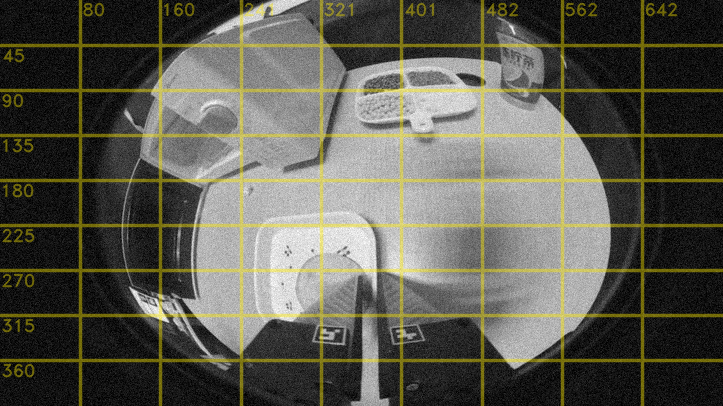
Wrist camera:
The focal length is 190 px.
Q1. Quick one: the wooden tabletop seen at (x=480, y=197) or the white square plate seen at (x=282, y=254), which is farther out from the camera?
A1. The white square plate

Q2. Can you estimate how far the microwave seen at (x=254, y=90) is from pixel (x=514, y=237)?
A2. 26.3 centimeters

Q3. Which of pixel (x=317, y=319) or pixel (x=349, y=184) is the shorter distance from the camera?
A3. Pixel (x=317, y=319)

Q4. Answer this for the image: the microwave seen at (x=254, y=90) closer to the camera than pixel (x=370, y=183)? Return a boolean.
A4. True

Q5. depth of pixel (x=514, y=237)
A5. 11.3 centimeters

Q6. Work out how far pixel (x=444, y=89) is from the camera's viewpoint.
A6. 17.4 centimeters

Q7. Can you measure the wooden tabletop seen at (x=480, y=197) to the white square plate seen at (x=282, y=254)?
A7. 21.3 centimeters

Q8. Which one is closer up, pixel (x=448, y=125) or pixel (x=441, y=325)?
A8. Pixel (x=441, y=325)

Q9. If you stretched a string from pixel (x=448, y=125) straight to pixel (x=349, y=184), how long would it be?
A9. 13.6 centimeters

